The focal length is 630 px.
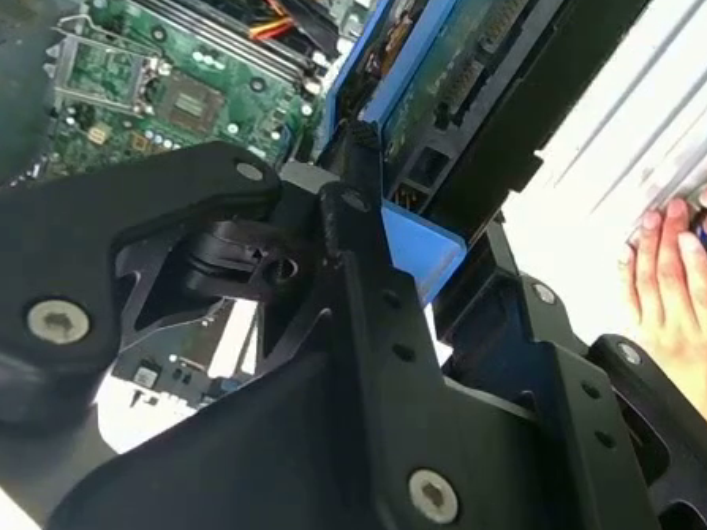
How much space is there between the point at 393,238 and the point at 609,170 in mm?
403

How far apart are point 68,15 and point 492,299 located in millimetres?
405

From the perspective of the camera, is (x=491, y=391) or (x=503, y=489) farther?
(x=491, y=391)

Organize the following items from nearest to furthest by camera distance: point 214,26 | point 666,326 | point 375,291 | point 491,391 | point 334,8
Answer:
point 375,291 → point 491,391 → point 334,8 → point 214,26 → point 666,326

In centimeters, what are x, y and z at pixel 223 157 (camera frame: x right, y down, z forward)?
(-2.2, -1.8, 10.7)

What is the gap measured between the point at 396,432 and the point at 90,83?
45.4cm

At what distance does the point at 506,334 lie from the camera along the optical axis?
0.118 metres

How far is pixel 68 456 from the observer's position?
6.7 centimetres

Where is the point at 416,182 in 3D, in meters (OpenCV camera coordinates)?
(0.013, -0.017, 0.131)

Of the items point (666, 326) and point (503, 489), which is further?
point (666, 326)

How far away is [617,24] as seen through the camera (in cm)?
10.6

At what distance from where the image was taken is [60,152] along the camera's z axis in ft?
1.593

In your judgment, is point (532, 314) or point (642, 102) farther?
point (642, 102)

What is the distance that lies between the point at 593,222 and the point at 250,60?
294 millimetres

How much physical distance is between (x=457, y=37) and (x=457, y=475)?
9.1cm

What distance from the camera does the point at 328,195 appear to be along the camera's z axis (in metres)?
0.116

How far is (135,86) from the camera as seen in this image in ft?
1.465

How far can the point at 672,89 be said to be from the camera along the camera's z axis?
1.419 feet

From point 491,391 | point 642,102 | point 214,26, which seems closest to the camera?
point 491,391

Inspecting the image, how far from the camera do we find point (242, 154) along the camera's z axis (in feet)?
0.366

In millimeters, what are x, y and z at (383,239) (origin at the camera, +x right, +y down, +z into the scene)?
(5, -4, 107)

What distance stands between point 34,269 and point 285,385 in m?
0.031

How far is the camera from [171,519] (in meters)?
0.059
